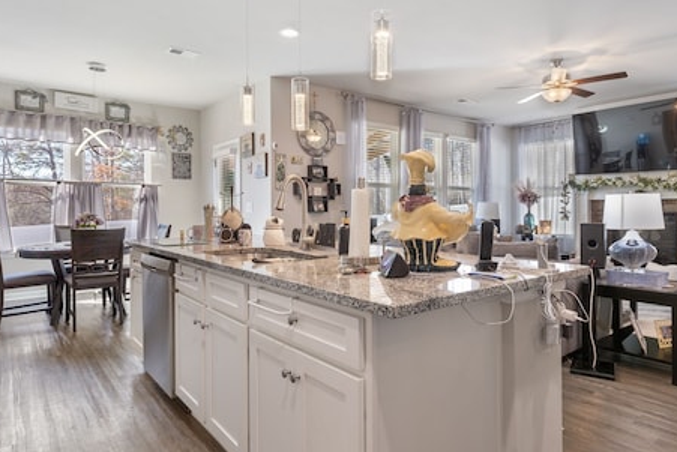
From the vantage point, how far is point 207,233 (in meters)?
3.52

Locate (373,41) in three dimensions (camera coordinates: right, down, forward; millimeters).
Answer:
(151, -802, 1935)

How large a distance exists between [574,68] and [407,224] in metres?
4.21

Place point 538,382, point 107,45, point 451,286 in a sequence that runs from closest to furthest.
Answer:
point 451,286, point 538,382, point 107,45

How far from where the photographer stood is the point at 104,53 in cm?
444

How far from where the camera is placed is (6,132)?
216 inches

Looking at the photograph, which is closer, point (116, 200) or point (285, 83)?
point (285, 83)

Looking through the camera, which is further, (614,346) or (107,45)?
(107,45)

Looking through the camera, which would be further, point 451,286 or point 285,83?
point 285,83

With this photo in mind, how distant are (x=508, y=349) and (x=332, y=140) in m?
4.54

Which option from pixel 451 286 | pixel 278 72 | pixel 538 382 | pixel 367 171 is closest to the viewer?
pixel 451 286

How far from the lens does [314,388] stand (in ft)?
4.76

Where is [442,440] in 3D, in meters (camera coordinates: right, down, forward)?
(0.32, 0.66, 1.42)

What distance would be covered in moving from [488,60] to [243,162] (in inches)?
127

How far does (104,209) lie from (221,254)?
173 inches

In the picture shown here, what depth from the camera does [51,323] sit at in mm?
4534

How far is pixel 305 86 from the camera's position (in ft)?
8.54

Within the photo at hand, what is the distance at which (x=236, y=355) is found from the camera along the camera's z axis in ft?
6.36

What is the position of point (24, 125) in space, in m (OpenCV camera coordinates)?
(-3.79, -1.23, 5.56)

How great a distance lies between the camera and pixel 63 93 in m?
5.82

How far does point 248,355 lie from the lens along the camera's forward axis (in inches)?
72.4

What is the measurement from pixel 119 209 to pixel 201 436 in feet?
16.2

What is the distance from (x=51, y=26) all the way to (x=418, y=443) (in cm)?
423
